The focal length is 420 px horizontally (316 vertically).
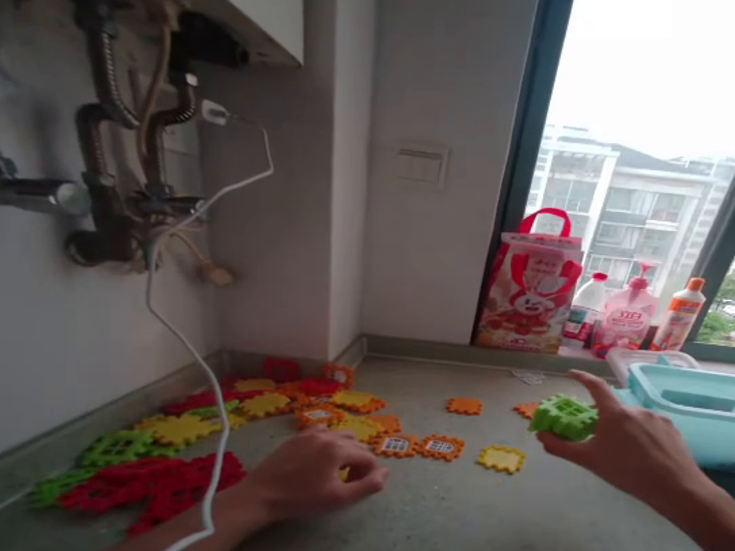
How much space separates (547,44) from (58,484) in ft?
3.314

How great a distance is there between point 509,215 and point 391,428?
1.861ft

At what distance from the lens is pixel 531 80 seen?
2.485 feet

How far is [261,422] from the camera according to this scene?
543 mm

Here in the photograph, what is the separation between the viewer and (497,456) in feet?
1.450

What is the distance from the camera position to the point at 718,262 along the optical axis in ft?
2.337

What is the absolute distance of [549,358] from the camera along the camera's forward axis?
742 mm

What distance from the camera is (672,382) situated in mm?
517

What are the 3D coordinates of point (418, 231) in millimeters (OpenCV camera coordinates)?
(91, -96, 748)

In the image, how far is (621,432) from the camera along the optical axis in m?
0.275

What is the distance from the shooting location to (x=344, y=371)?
0.658 m

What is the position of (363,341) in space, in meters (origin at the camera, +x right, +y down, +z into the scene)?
(-0.007, 0.169, 0.819)

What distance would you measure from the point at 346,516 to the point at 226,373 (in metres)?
0.405

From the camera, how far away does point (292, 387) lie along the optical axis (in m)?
0.638

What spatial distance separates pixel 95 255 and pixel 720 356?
3.842 ft

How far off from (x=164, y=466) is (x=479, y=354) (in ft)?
1.782

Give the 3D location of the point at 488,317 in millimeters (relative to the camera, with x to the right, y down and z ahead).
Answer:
(226, 100, 760)
